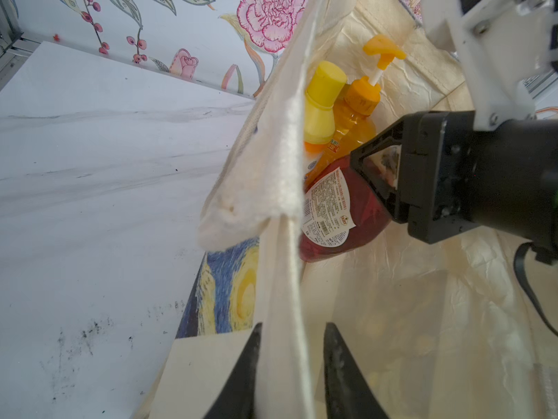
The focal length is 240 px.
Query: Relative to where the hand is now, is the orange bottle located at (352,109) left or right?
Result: right
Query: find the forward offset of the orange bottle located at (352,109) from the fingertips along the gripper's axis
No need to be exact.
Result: 197 millimeters
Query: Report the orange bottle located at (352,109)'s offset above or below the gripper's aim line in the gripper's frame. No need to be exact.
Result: 60 millimeters up
